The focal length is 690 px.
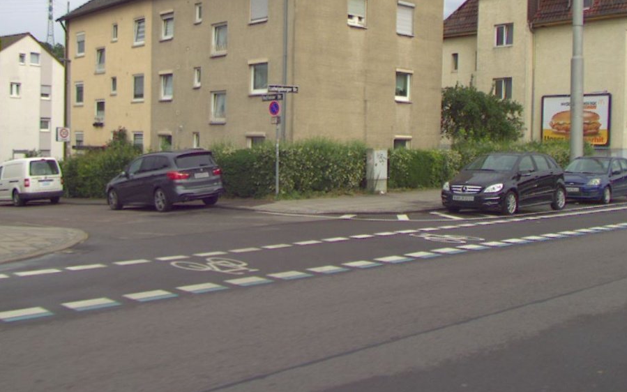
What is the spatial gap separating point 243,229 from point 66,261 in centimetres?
472

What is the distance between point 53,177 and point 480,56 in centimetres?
2785

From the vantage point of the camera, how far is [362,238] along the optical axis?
40.1ft

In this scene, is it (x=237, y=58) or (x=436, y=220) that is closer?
(x=436, y=220)

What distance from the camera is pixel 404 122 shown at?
29.5 m

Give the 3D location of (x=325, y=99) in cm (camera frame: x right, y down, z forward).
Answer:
(41, -348, 2608)

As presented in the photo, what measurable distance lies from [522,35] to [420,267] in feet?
116

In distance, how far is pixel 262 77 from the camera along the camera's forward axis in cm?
2691

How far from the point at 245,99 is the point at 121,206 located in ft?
27.1

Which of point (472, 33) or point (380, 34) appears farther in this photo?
point (472, 33)

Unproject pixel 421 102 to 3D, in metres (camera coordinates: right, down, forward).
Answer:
(4.54, -3.84, 30.20)

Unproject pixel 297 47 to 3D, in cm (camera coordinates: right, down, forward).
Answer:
(-60, -516, 2489)

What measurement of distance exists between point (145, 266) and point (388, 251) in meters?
3.80

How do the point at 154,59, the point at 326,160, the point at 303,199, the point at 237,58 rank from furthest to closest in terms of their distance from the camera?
1. the point at 154,59
2. the point at 237,58
3. the point at 326,160
4. the point at 303,199

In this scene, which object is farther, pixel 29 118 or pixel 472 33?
pixel 29 118

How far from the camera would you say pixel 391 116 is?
94.7 ft

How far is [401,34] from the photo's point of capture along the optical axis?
1140 inches

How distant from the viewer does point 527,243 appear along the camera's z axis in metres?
12.0

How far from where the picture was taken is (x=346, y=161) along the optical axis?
21.7m

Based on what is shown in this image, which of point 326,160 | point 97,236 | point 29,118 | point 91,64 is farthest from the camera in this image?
point 29,118

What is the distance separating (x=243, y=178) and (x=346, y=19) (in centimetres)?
906

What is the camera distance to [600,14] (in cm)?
3878

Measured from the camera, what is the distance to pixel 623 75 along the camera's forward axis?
38.5 metres
